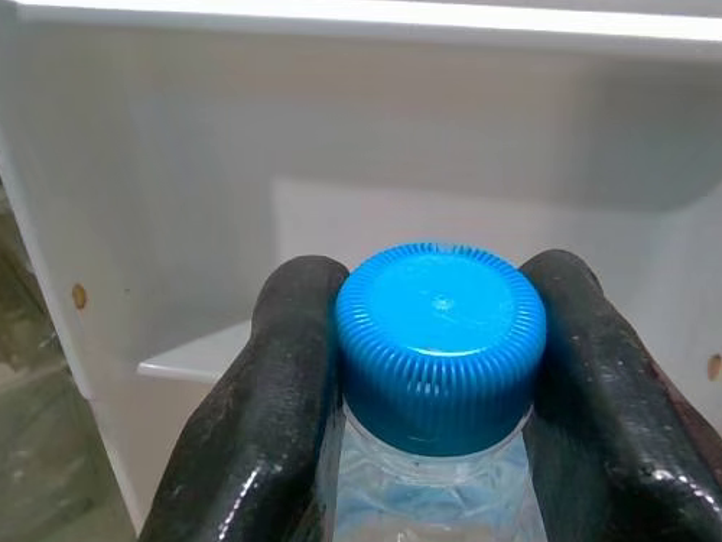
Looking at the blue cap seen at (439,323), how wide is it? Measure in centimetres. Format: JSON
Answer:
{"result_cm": 2.6}
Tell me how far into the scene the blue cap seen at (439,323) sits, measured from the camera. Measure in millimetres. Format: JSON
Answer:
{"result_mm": 77}
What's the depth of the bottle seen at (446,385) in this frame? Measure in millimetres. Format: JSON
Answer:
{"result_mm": 71}
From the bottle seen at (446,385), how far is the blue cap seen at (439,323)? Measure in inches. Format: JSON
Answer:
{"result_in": 0.3}
